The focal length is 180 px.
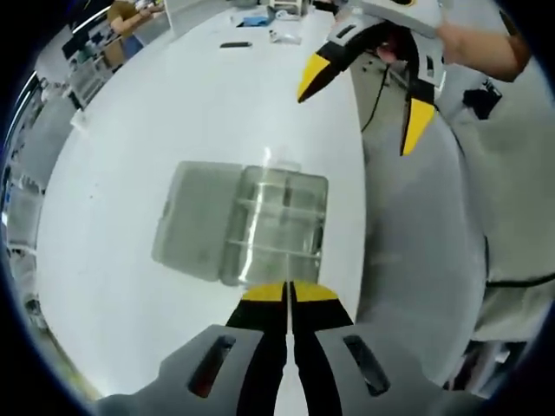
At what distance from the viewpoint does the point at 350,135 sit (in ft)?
1.119

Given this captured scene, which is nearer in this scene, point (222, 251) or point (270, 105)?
point (222, 251)

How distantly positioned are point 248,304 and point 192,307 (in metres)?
0.219

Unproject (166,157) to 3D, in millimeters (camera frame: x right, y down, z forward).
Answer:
(-235, -86, 298)

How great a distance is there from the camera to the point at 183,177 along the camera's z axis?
0.872 ft

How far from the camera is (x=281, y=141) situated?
322mm

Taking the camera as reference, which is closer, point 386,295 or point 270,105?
point 386,295

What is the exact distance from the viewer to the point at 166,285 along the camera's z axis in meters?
0.225

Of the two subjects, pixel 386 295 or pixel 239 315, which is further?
pixel 386 295

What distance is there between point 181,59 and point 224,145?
20.52 inches

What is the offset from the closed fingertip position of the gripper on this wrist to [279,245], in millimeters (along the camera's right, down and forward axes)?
(-7, 13, 136)

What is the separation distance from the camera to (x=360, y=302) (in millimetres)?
257

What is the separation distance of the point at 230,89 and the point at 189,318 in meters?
0.475

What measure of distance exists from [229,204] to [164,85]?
18.80 inches

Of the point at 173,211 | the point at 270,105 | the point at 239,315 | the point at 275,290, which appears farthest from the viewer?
the point at 270,105

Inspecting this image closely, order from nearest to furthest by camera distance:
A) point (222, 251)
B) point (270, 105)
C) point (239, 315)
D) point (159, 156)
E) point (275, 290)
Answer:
point (239, 315), point (275, 290), point (222, 251), point (159, 156), point (270, 105)

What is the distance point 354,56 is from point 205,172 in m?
0.255

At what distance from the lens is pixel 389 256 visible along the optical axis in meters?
0.255

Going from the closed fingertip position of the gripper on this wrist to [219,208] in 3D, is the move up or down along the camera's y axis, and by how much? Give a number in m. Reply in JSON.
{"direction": "up", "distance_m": 0.040}

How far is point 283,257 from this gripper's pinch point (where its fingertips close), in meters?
0.134

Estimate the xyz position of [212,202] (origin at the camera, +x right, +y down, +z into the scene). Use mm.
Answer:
(-109, 1, 256)

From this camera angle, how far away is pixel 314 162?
0.312m

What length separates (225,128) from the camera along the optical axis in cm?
32.6

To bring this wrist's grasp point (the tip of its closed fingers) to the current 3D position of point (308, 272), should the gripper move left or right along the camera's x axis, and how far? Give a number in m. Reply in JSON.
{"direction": "right", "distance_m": 0.034}

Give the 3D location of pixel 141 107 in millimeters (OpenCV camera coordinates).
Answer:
(-413, -270, 352)

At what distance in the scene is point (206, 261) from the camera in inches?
8.64

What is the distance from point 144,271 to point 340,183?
372 millimetres
